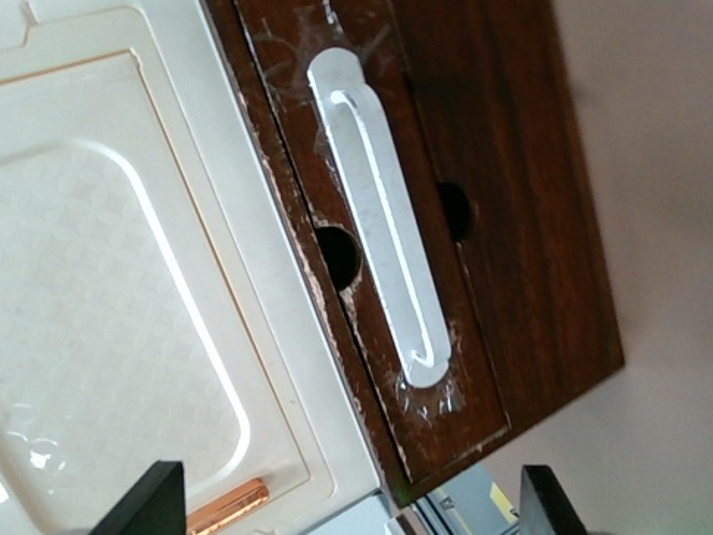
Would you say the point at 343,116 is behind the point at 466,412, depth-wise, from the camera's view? no
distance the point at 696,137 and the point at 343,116 8 inches
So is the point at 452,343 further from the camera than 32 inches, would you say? no
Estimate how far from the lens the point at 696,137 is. 12 inches
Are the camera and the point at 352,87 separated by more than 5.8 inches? yes
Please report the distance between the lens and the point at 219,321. 13 inches
